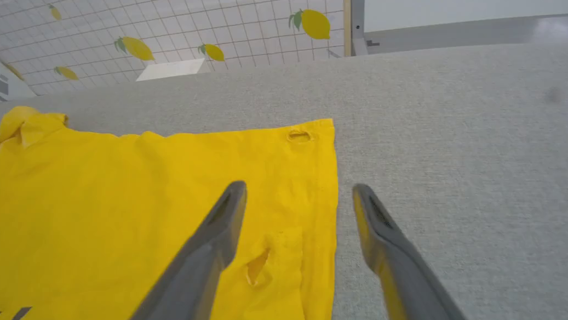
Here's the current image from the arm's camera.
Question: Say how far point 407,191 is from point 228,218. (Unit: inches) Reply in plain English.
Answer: Measured point to point, point 407,191 and point 228,218 are 6.1 inches apart.

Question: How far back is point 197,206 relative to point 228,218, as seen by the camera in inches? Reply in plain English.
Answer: Seen from the camera, point 197,206 lies further off than point 228,218 by about 5.1 inches.

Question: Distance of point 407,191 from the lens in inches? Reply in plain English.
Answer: From the lens, point 407,191 is about 7.9 inches away.

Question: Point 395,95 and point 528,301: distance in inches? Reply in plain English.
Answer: Straight-line distance, point 395,95 to point 528,301: 7.9 inches.

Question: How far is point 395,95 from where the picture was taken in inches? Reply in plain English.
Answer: Along the camera's viewing axis, point 395,95 is 11.0 inches out.

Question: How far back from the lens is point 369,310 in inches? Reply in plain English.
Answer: Point 369,310 sits 6.1 inches from the camera.

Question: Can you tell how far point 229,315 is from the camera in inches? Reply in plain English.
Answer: Relative to the camera, point 229,315 sits at a depth of 6.5 inches.

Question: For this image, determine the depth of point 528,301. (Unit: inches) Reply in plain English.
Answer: Along the camera's viewing axis, point 528,301 is 5.7 inches out.

